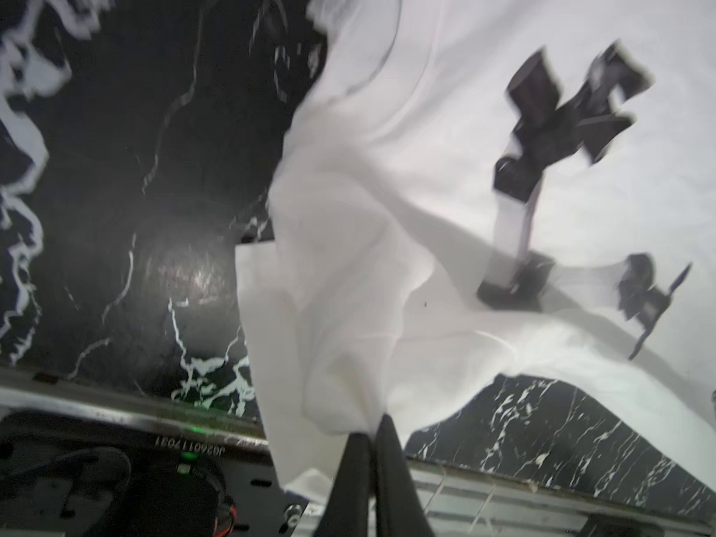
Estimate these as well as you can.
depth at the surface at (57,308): 17.5 cm
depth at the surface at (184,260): 18.2 cm
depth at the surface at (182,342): 19.7 cm
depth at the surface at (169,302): 18.8 cm
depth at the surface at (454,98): 18.8 cm
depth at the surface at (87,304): 17.8 cm
